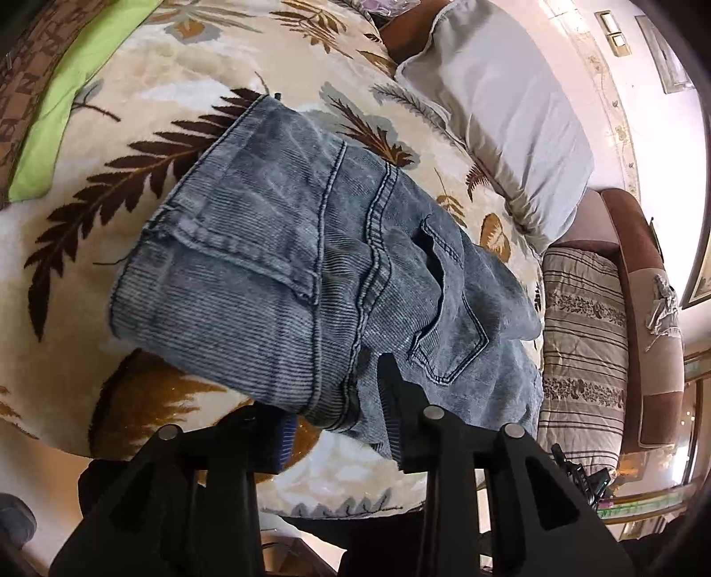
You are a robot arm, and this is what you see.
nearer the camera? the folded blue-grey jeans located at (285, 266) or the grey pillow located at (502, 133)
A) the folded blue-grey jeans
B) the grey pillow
A) the folded blue-grey jeans
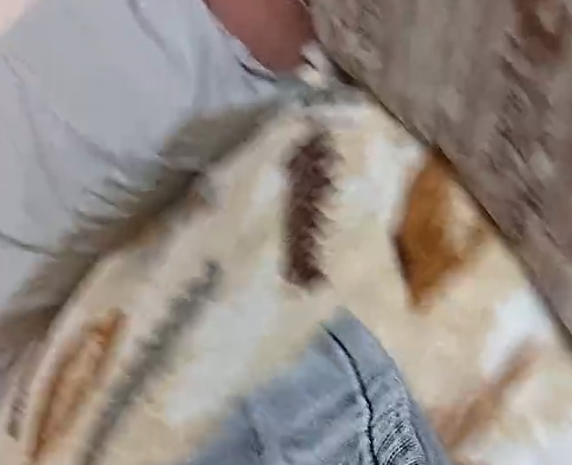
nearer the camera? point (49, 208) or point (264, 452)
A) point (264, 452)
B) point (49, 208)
A) point (264, 452)
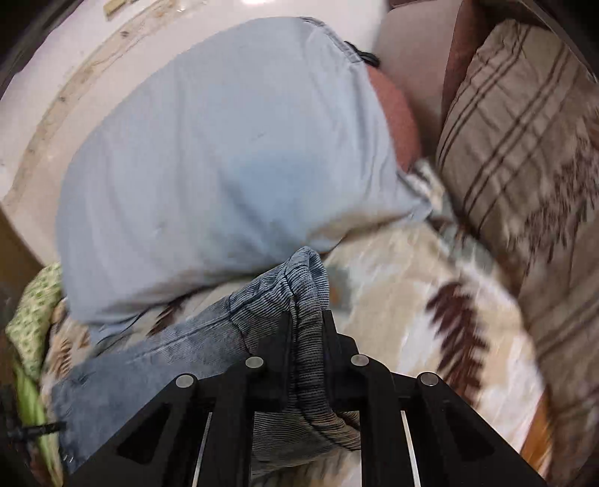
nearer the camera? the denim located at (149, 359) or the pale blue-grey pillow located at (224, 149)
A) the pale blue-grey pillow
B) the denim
B) the denim
